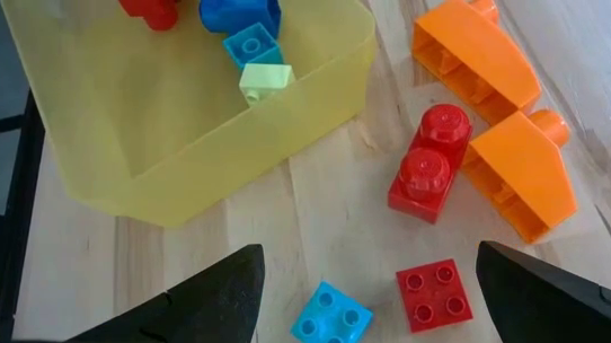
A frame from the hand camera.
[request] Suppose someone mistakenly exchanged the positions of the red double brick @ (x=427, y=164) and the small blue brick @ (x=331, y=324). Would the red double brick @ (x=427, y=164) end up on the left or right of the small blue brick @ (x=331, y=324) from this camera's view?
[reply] Left.
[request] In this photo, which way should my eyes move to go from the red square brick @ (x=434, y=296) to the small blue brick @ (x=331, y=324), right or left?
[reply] Left.
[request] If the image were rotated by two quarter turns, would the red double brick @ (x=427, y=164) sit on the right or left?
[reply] Left.
